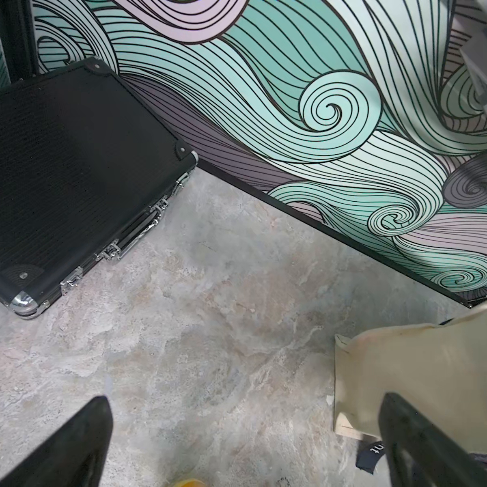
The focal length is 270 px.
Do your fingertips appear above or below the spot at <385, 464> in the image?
In the image, the fingertips are above the spot at <385, 464>.
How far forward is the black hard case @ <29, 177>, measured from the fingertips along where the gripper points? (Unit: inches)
Still 9.3 in.
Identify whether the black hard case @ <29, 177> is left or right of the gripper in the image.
Left, that's it.
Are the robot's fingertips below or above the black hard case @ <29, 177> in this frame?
In the frame, the robot's fingertips are below the black hard case @ <29, 177>.
